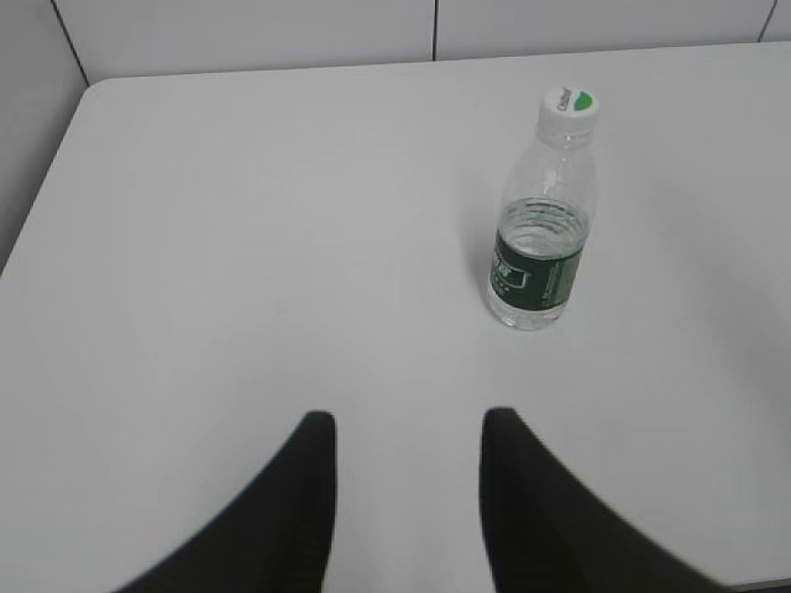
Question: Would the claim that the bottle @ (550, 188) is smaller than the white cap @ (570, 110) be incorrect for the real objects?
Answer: yes

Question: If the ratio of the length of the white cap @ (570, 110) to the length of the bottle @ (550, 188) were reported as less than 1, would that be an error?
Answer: no

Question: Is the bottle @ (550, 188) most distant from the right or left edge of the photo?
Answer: left

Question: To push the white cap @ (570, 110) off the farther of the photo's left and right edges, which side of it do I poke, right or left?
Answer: right

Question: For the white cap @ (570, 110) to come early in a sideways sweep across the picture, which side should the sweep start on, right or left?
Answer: right

